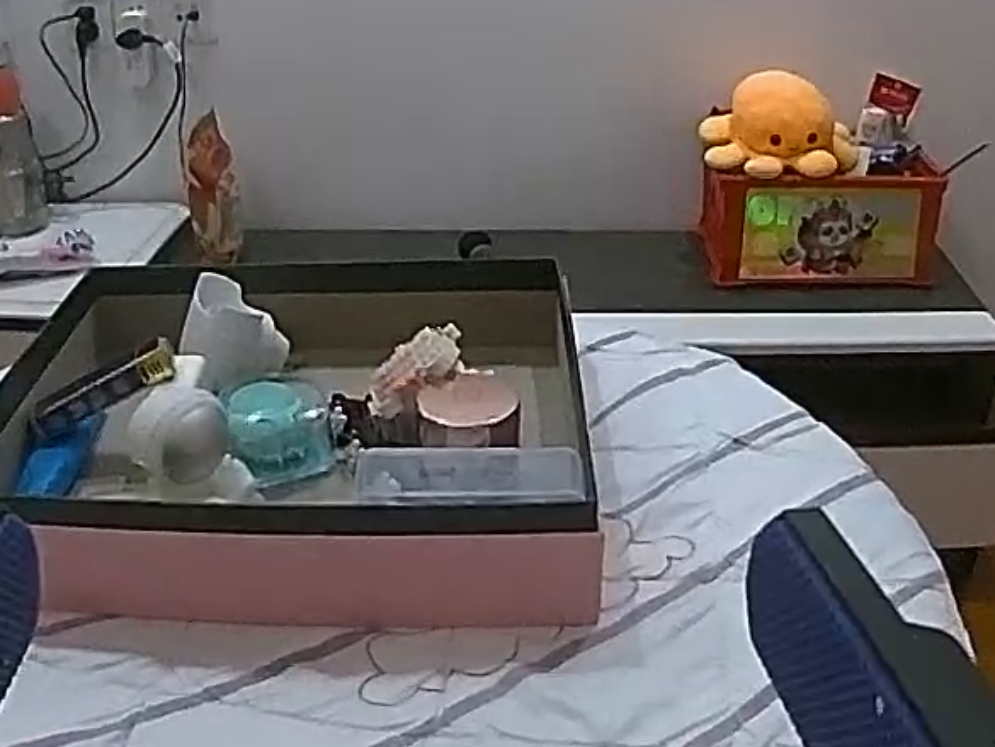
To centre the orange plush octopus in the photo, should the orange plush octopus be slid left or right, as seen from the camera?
left
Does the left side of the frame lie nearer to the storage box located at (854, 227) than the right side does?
no
